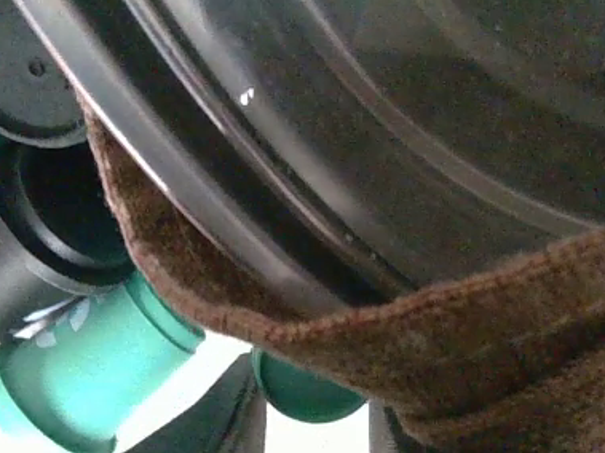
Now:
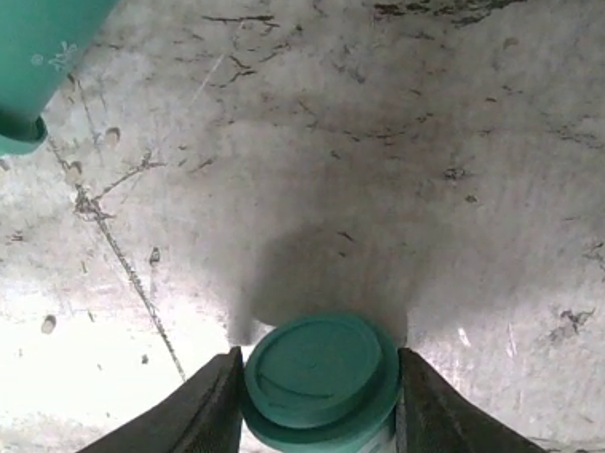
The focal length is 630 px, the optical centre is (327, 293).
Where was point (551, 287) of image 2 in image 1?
out of view
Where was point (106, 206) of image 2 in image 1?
out of view
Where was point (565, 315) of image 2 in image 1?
out of view
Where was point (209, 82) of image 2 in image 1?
hidden
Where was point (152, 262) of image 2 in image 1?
out of view
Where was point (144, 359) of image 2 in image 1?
out of view
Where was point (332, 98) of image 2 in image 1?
hidden
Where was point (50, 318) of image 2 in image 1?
out of view
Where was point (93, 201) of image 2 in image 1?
out of view
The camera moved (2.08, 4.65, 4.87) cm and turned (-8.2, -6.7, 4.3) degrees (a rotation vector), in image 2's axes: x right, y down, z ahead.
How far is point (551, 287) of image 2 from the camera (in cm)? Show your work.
Same point in image 1: out of view, so can't triangulate
Depth by eye ≈ 14.8 cm
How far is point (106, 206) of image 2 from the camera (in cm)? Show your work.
Same point in image 1: out of view, so can't triangulate
Depth by eye ≈ 13.8 cm
